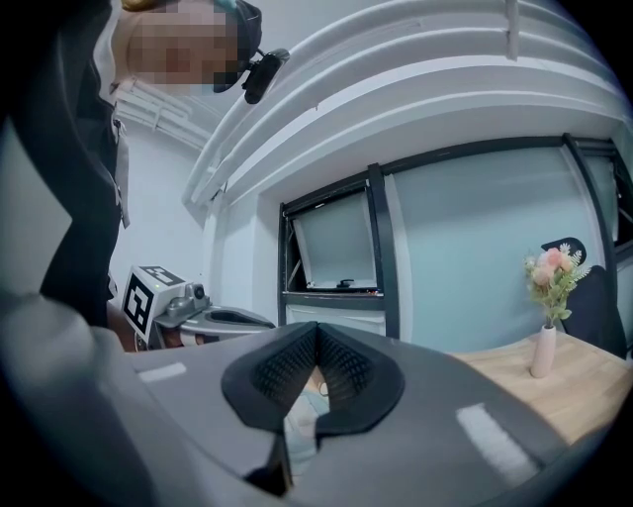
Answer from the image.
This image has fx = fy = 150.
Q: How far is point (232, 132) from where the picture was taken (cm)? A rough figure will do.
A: Roughly 80 cm from the viewpoint.
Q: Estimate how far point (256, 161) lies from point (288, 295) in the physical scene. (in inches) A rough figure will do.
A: approx 48 in
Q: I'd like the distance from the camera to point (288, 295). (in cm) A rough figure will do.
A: About 128 cm from the camera.
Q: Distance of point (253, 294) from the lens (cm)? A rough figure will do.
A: Roughly 110 cm.
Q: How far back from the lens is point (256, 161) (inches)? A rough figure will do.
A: Estimated at 45 in.
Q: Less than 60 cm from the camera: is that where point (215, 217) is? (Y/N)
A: N
